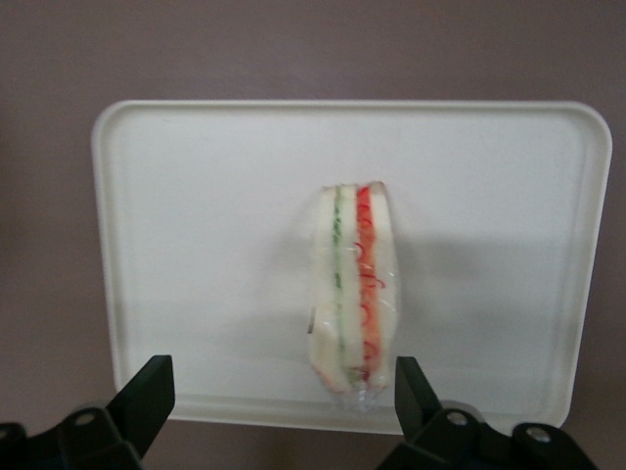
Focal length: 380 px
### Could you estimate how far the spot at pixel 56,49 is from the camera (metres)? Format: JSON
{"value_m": 0.290}

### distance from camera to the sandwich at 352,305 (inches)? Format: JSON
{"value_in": 9.1}

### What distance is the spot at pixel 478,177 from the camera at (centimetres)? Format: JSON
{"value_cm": 28.1}

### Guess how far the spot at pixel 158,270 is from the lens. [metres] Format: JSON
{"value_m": 0.315}

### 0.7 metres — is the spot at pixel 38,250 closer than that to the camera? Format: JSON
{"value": true}

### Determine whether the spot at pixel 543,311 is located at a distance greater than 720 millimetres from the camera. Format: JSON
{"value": false}

